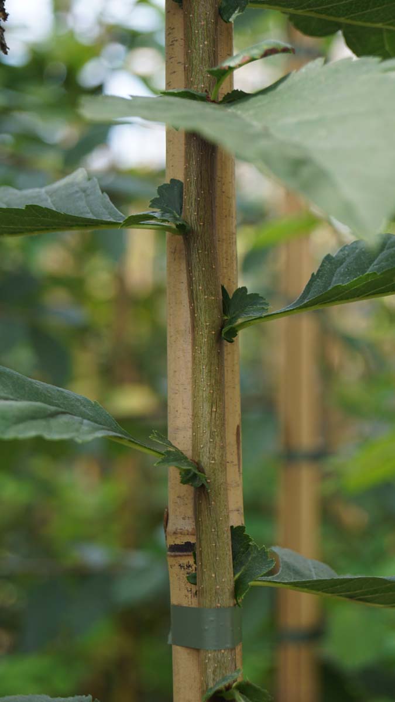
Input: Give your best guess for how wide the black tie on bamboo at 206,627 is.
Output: 0.014m
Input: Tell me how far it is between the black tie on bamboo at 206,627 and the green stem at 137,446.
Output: 0.066m
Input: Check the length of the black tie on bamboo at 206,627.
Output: 0.024m
